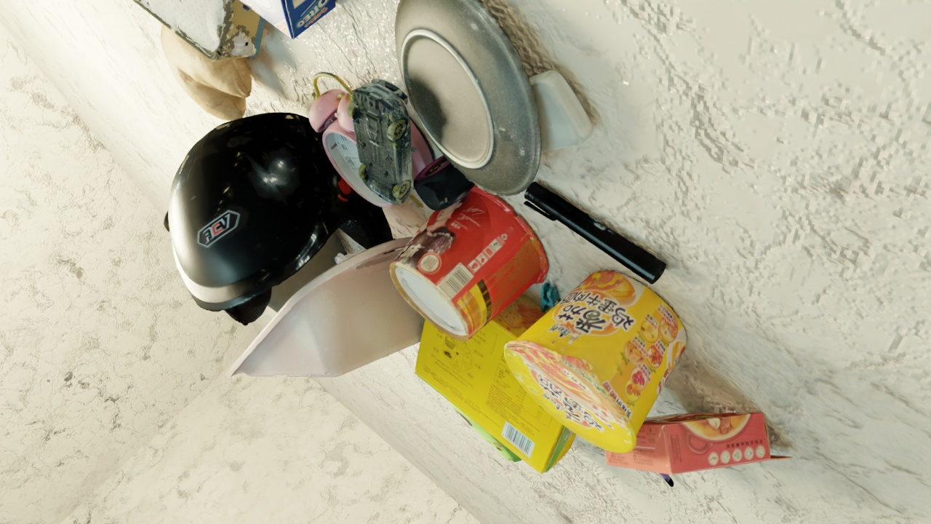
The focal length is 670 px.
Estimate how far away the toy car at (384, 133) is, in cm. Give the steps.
Edge pixels: (374, 80), (393, 204)
Actual span ≈ 11.2 cm
Span in the image = √((393 - 374)² + (204 - 80)²) = 125 px
Depth = focal length · actual span / span in the image = 670 · 11.2 / 125 = 60.0 cm
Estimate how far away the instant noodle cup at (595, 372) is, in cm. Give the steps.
Edge pixels: (521, 334), (634, 447)
Actual span ≈ 14.2 cm
Span in the image = √((634 - 521)² + (447 - 334)²) = 160 px
Depth = focal length · actual span / span in the image = 670 · 14.2 / 160 = 59.5 cm
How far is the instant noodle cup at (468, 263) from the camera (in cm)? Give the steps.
Edge pixels: (410, 306), (523, 218)
Actual span ≈ 14.5 cm
Span in the image = √((523 - 410)² + (306 - 218)²) = 143 px
Depth = focal length · actual span / span in the image = 670 · 14.5 / 143 = 67.9 cm
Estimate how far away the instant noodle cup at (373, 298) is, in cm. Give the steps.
Edge pixels: (381, 244), (380, 358)
Actual span ≈ 17.2 cm
Span in the image = √((381 - 380)² + (358 - 244)²) = 114 px
Depth = focal length · actual span / span in the image = 670 · 17.2 / 114 = 101.1 cm
